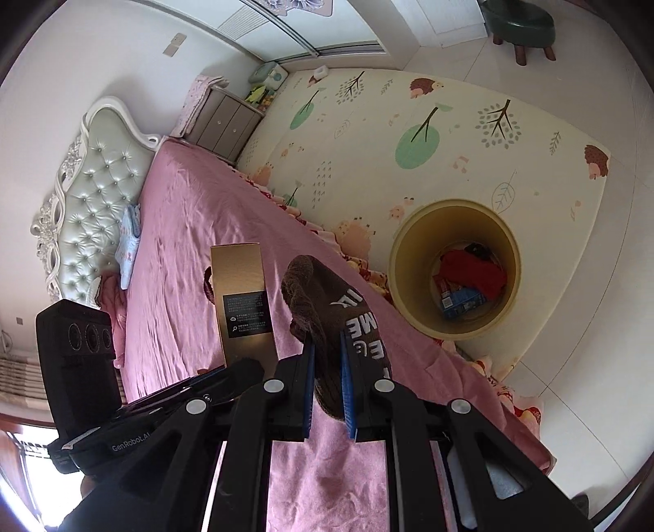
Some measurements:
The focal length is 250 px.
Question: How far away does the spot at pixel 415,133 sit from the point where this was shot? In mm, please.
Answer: 802 mm

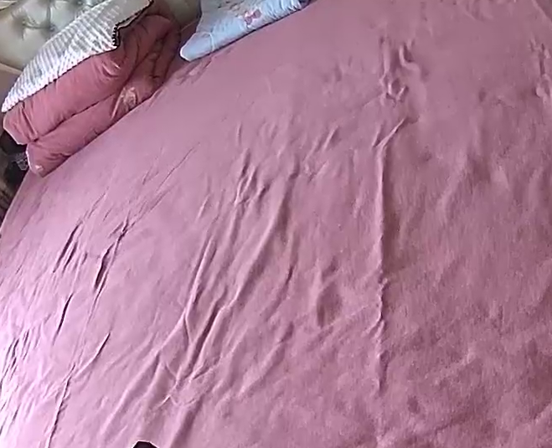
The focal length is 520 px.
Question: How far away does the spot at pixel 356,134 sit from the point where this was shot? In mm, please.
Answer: 816 mm

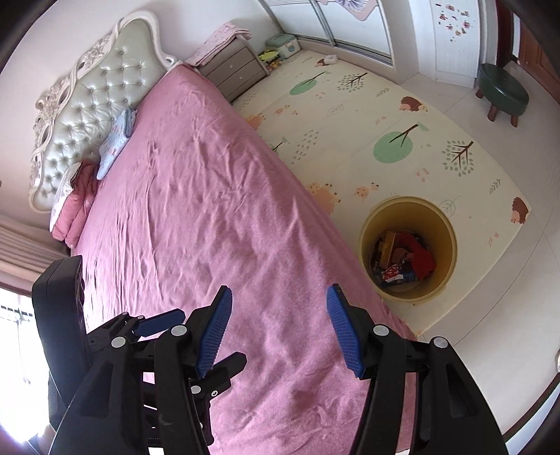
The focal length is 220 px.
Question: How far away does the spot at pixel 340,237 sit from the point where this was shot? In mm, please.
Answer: 467 mm

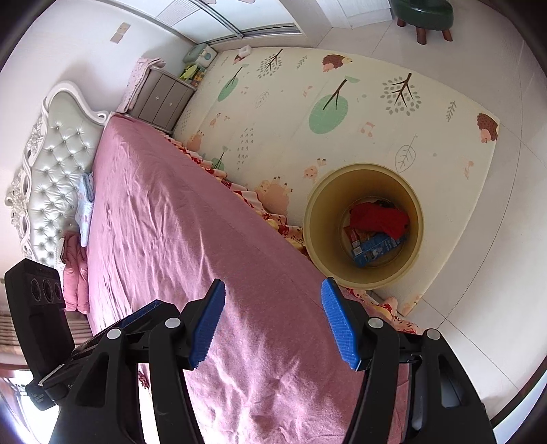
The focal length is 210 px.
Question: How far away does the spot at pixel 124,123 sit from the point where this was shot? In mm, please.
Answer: 960 mm

